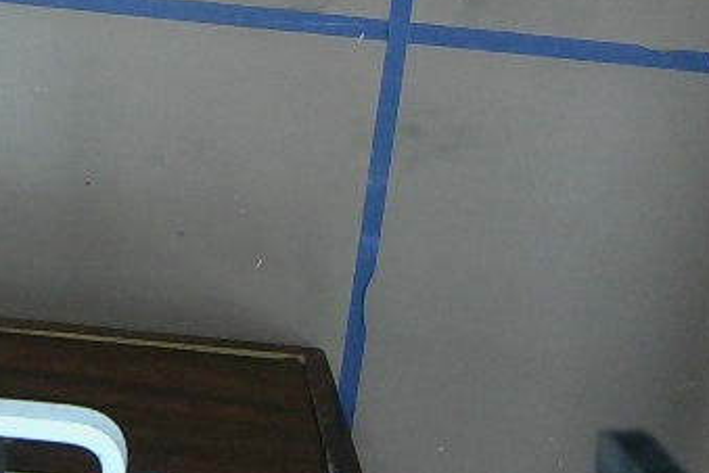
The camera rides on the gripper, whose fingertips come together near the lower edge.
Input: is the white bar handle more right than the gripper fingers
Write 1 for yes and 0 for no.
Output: 0
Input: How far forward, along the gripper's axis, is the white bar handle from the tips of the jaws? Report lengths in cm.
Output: ~15.3 cm
